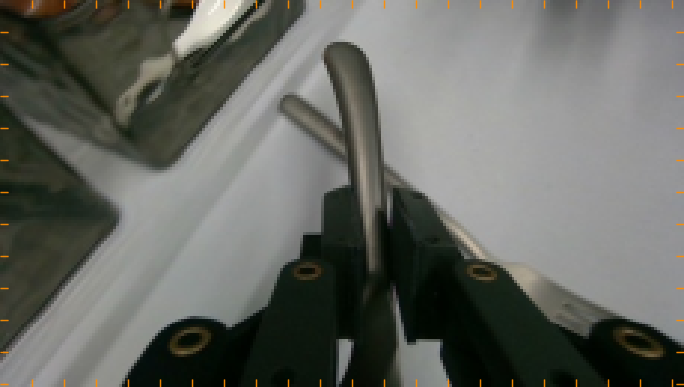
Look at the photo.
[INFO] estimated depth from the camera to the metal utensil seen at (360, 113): 11.4 cm
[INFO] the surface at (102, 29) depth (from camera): 11.2 cm
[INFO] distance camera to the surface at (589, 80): 19.6 cm
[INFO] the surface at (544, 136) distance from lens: 17.6 cm
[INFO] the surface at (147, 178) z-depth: 16.4 cm
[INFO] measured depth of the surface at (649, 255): 14.4 cm
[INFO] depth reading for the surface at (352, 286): 7.7 cm
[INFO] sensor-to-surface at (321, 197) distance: 15.8 cm
